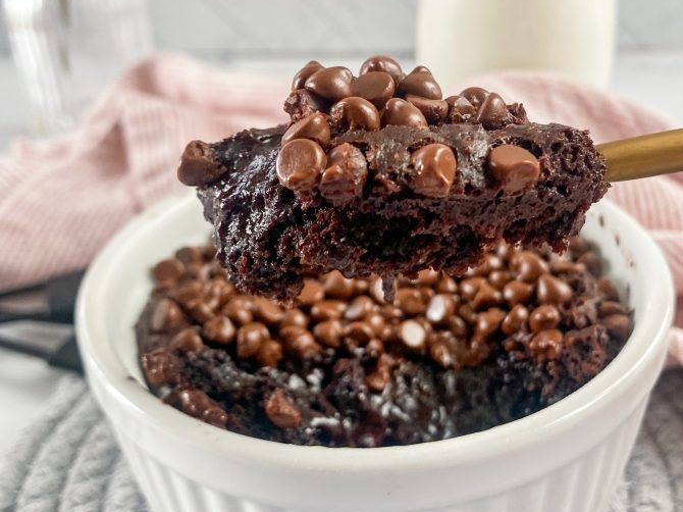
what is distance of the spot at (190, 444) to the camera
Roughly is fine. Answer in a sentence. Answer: Looking through the camera, the spot at (190, 444) is about 8 in away.
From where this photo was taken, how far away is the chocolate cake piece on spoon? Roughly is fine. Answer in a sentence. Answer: Relative to the camera, the chocolate cake piece on spoon sits at a depth of 8 in.
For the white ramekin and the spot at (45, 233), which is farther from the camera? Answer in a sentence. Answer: Of the white ramekin and the spot at (45, 233), the camera is farther from the spot at (45, 233).
